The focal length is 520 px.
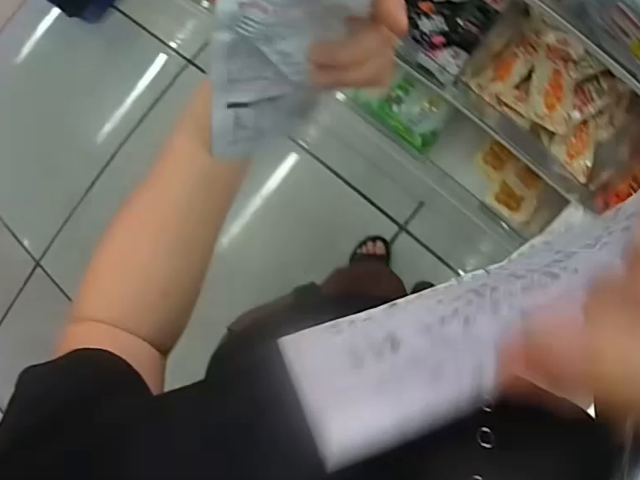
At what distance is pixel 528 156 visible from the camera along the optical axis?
0.70m

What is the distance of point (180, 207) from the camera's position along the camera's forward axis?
0.34m

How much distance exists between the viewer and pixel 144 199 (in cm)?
33.8

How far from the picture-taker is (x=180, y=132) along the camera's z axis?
1.108 ft

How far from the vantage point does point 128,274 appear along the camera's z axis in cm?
33.9

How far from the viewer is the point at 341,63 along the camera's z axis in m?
0.28

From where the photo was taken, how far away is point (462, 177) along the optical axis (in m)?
0.95
